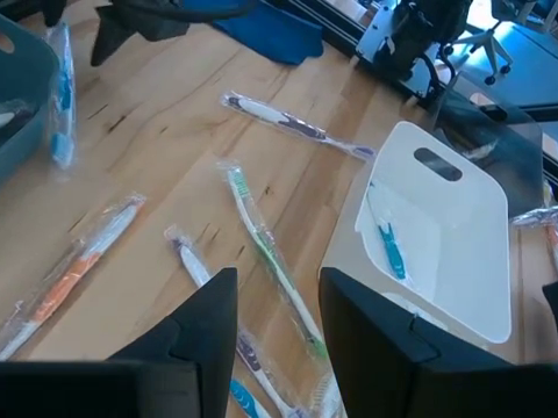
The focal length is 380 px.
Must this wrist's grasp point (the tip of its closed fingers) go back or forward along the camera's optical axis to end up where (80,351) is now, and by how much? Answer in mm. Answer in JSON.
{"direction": "forward", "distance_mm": 126}

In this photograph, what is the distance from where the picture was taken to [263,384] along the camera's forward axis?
0.901 ft

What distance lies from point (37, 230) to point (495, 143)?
1.906ft

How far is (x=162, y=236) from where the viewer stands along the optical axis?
0.994ft

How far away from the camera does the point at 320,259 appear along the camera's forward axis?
1.184ft

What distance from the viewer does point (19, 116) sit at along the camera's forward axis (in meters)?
0.284

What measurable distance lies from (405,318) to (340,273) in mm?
30

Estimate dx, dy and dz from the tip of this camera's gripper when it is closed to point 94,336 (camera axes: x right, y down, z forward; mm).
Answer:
(-126, 66, 134)

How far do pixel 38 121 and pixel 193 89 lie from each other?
0.604 feet

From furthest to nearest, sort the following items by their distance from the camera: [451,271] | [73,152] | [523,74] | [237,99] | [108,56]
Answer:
[523,74] → [237,99] → [451,271] → [108,56] → [73,152]

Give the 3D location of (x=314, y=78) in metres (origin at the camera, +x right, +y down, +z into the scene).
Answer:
(0.047, -0.177, 0.517)

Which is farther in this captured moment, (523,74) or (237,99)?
(523,74)

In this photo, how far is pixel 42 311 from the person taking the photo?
0.237m

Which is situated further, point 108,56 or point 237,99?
point 237,99

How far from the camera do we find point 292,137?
0.435m

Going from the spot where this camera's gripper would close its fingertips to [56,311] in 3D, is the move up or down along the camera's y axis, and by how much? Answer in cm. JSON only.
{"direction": "down", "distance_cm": 4.9}

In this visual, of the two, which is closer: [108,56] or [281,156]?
[108,56]

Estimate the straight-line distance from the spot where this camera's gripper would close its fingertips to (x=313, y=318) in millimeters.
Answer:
229

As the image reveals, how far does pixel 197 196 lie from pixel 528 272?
42.5cm

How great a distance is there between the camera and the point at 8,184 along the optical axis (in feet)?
0.882

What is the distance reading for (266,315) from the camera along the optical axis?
308 millimetres

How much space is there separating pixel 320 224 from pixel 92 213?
0.697ft

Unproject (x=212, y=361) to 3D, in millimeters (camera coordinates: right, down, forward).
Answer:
(-11, 26, 63)

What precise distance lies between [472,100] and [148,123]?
18.37 inches

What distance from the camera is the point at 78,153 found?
0.308 m

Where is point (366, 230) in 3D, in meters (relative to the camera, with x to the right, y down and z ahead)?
(0.090, 0.022, 0.398)

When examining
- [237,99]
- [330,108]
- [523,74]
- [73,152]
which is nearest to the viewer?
[73,152]
